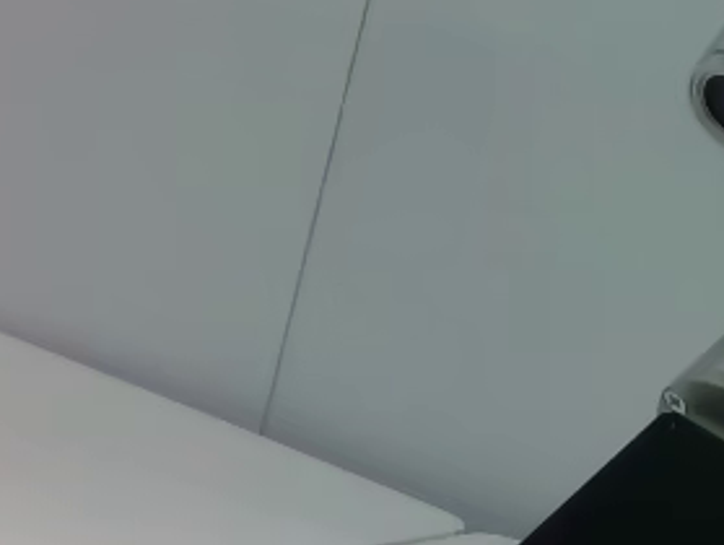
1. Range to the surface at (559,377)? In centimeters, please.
95.2cm or so.
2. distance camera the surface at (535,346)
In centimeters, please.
96.0cm.
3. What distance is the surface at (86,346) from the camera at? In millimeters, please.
Somewhere near 1153mm.
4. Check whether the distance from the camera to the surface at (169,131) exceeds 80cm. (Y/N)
Y
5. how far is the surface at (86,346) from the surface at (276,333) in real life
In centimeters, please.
Around 16.4cm.
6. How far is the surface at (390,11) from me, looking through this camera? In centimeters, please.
Roughly 102.8cm from the viewpoint.
